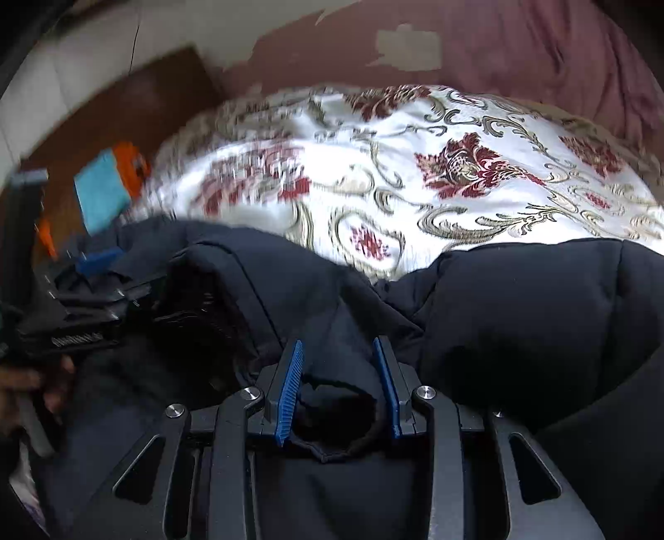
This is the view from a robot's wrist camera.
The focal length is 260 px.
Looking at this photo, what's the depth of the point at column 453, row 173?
about 0.262 m
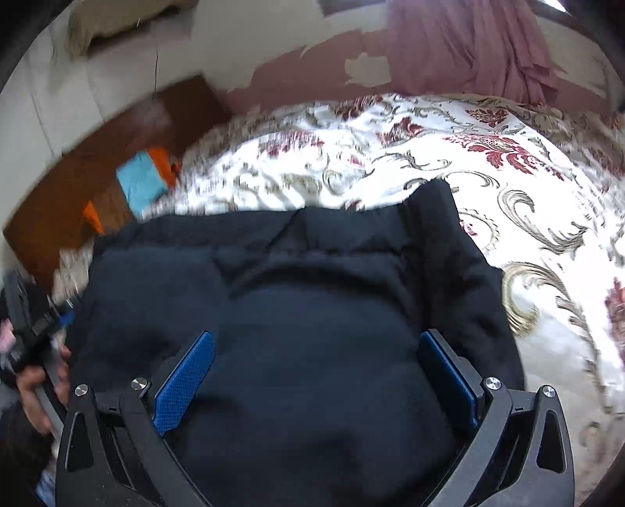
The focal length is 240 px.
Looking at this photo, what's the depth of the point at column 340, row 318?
about 0.124 m
